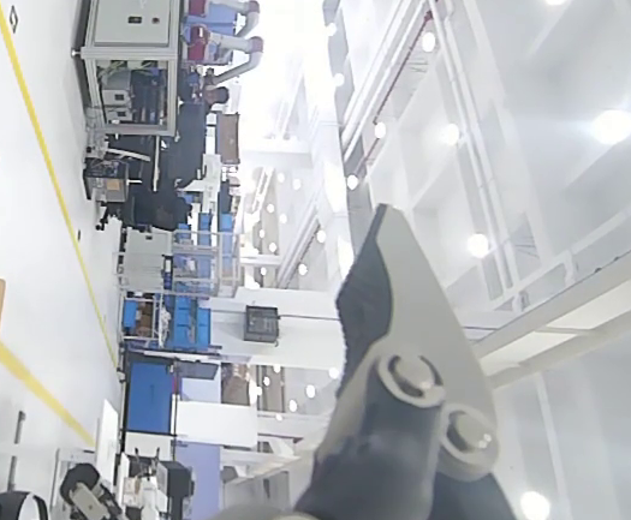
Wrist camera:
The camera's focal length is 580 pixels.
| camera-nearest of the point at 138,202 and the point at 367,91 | the point at 138,202 |
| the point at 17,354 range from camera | 3.3 m |
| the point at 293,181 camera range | 7.9 m |
